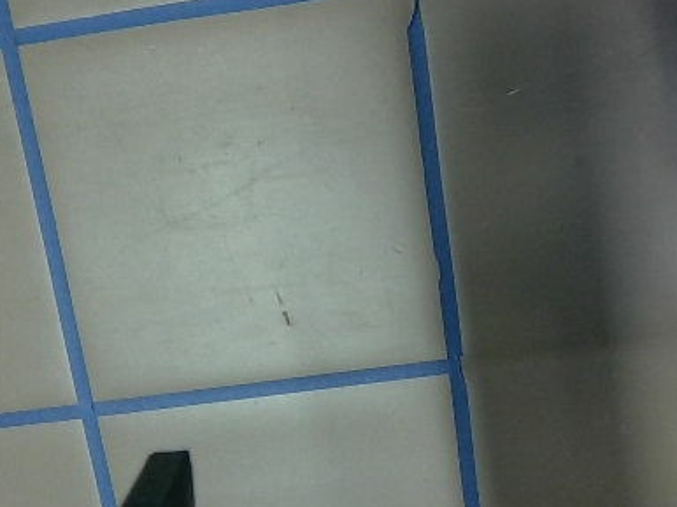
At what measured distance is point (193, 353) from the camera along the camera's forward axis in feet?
1.705

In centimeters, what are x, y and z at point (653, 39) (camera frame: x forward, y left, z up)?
(45.4, -18.0, 12.2)

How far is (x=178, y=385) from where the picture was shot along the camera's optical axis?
20.71 inches

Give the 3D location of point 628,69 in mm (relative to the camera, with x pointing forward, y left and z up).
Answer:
(458, -167, 106)

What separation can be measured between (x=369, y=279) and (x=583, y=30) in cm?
19.3

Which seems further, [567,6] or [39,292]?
[39,292]

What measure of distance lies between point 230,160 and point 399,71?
4.49 inches

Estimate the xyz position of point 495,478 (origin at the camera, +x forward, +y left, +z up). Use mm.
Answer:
(526, -101, -144)

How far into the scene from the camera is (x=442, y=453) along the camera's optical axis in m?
0.524

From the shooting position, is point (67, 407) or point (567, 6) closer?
point (567, 6)

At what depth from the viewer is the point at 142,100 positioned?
19.02 inches

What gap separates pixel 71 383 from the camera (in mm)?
531

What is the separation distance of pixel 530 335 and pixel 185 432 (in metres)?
0.229

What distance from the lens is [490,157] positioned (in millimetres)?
477

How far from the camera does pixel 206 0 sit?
0.467 m

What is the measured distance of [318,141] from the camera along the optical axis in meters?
0.482

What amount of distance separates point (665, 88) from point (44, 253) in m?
0.387

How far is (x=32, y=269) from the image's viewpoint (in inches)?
20.23

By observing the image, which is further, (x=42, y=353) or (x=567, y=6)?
(x=42, y=353)

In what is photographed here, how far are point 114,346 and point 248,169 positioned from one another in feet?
0.472

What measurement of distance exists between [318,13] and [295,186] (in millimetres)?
103
